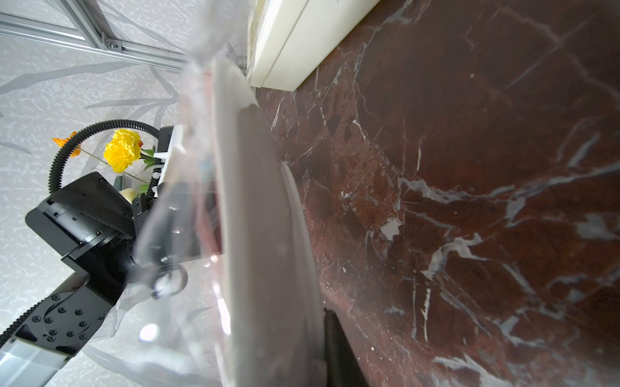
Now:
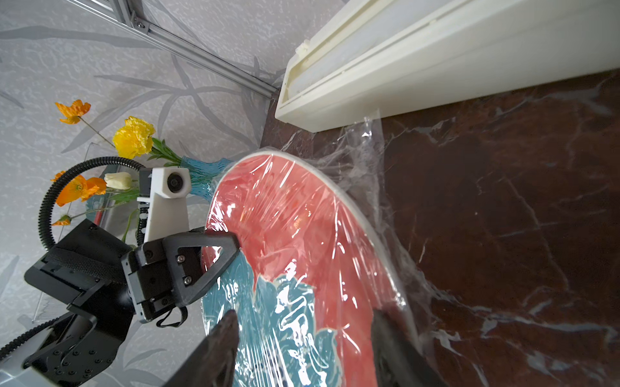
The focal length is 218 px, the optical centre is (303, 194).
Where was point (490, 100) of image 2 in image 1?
out of view
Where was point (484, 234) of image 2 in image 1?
[487, 95]
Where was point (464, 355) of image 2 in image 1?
[489, 258]
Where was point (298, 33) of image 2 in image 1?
out of view
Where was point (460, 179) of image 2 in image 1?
[445, 45]
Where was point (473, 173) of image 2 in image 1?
[459, 28]
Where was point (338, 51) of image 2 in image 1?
out of view
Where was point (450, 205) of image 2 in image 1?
[440, 84]
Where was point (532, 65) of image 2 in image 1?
out of view
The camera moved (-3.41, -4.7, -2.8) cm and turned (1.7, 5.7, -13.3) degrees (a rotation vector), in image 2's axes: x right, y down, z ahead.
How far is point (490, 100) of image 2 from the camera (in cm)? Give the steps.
Same point in image 1: out of view, so can't triangulate
Depth by eye ≈ 16.1 cm
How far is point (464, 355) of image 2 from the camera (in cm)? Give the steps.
Same point in image 1: (489, 258)
Lens distortion: small, but non-square pixels can throw off triangulation
Depth by eye ≈ 14.3 cm
